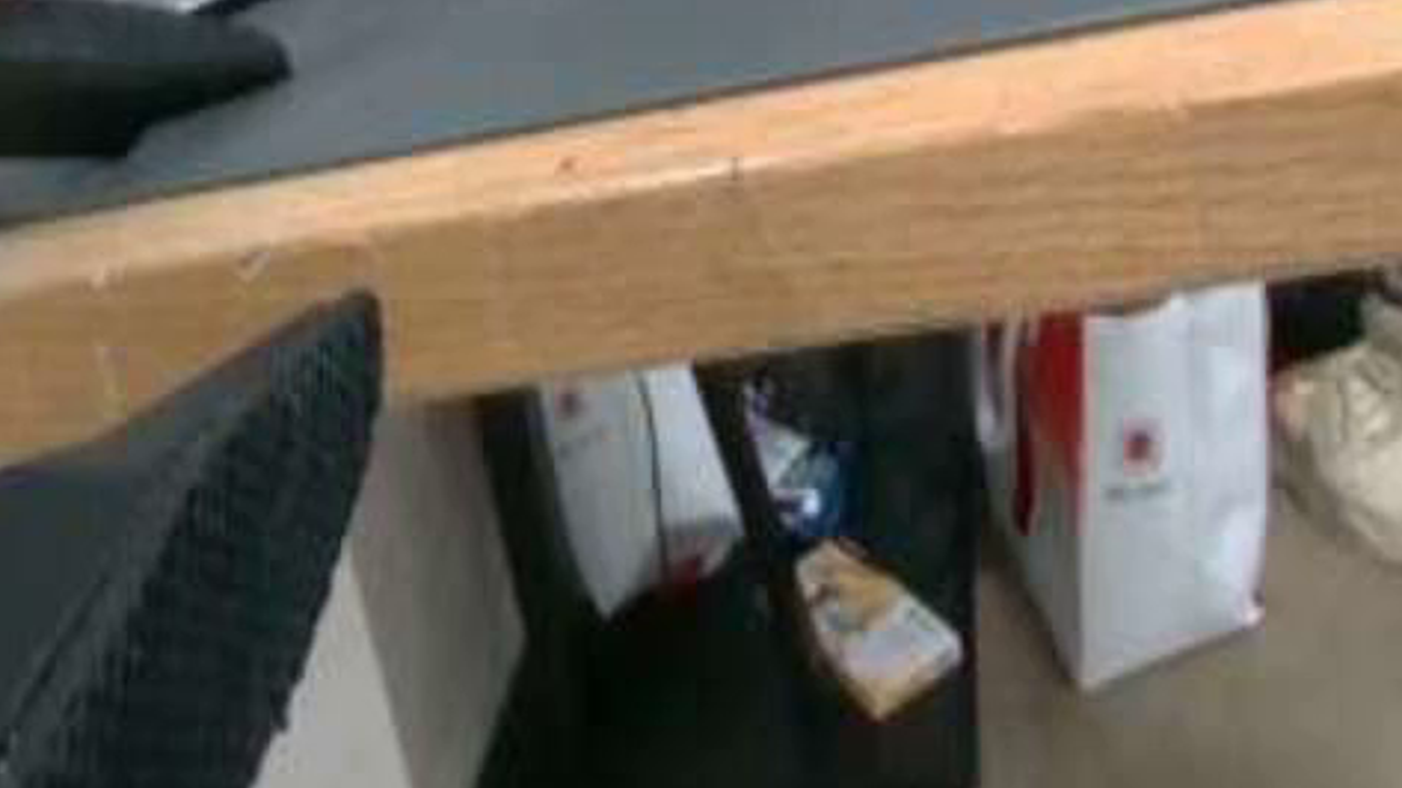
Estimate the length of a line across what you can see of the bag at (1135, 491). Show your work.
Real span ≈ 28.4 cm
Edge pixels: (994, 513), (1267, 471)
Span in pixels = √((1267 - 994)² + (513 - 471)²) = 276 px
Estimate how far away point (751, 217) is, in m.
0.200
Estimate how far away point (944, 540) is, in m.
1.420
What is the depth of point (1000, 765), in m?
1.270
